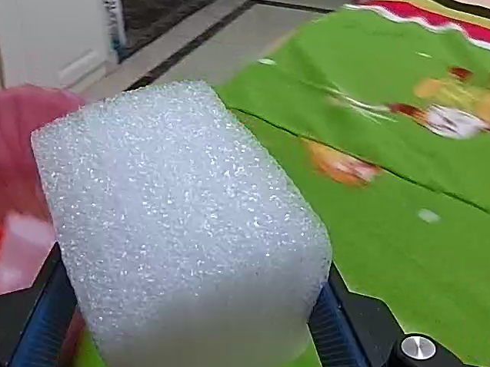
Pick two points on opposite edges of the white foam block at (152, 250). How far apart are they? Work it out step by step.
Actual size ≈ 5.2 cm
Endpoints: (72, 284), (298, 191)
Apparent size = √((298 − 72)² + (284 − 191)²) = 244 px
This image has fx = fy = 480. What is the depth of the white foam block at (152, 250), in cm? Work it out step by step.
Depth = focal length × actual size ÷ apparent size = 480 × 5.2 ÷ 244 = 10.2 cm
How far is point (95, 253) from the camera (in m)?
0.093
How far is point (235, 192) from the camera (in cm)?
10.1
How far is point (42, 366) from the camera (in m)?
0.079
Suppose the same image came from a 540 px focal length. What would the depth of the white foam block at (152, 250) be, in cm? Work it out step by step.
Depth = focal length × actual size ÷ apparent size = 540 × 5.2 ÷ 244 = 11.5 cm
